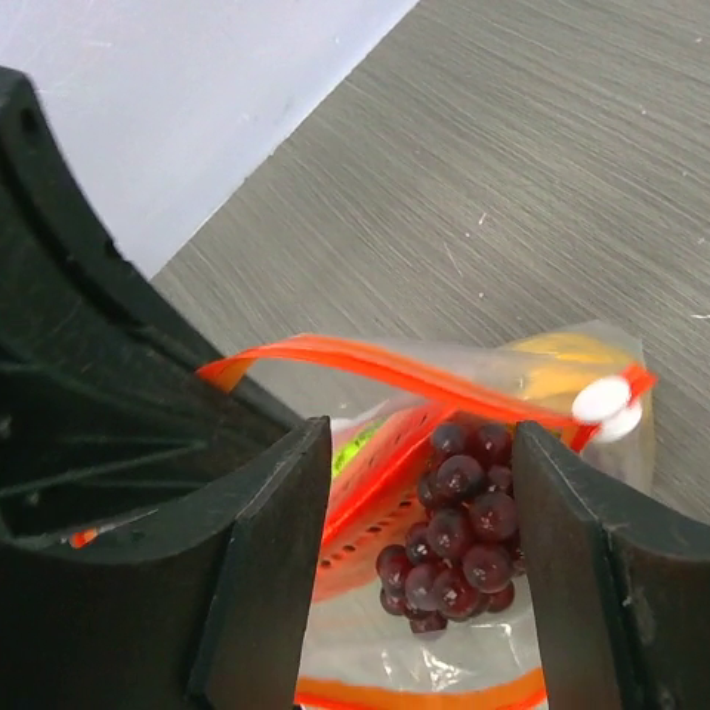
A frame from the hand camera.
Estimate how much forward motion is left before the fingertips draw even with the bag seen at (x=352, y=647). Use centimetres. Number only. 1.6
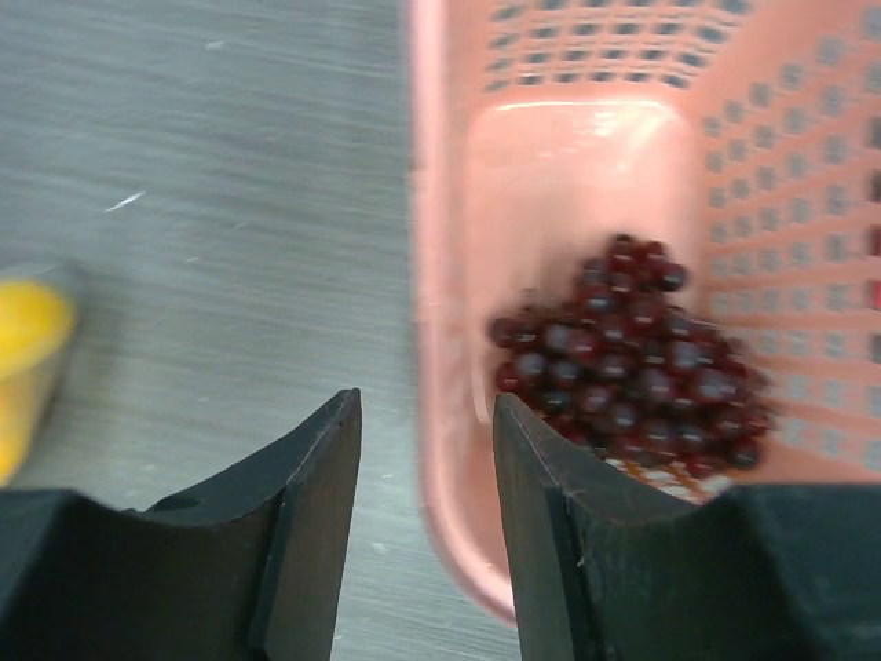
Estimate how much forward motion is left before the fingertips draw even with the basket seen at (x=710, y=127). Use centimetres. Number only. 22.8
